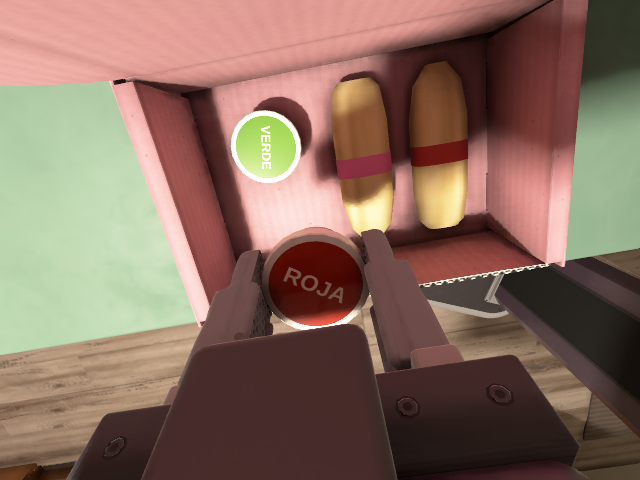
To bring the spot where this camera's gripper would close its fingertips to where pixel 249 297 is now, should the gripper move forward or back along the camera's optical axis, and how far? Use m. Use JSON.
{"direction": "back", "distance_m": 0.037}

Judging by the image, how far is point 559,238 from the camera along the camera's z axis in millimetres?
199

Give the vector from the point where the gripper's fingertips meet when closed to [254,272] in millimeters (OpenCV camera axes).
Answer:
(-26, 2, -22)

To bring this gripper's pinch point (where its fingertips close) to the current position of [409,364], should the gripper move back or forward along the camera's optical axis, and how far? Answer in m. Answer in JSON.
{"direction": "back", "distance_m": 0.073}

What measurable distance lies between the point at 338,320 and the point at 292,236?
45 millimetres

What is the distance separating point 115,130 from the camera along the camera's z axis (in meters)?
0.24

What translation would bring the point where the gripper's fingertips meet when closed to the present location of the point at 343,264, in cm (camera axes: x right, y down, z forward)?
(1.2, -0.1, -2.1)

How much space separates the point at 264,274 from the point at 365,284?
4.5 cm

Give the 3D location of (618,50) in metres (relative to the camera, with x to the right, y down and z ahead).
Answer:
(0.219, -0.139, 0.232)

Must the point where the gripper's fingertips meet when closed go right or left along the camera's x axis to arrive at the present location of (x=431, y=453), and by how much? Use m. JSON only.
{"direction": "right", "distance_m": 0.022}

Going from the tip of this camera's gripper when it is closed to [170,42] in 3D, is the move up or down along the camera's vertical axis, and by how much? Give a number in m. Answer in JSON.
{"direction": "up", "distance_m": 0.088}

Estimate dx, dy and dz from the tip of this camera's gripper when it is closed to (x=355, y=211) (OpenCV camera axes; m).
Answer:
(0.029, -0.034, 0.084)

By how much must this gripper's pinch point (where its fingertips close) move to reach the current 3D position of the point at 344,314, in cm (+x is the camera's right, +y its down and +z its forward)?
(1.4, 2.2, -1.3)

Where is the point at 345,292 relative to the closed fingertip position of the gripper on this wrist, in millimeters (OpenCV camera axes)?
(14, 12, -16)

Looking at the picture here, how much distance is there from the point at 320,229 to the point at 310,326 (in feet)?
0.15

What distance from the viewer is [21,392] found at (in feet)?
4.61

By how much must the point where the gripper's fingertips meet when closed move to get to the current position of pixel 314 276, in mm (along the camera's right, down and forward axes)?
(0, 4, -19)

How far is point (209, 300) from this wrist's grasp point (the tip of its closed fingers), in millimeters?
94

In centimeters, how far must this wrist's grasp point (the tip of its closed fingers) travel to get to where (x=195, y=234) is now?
9.5

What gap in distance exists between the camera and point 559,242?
0.656 feet
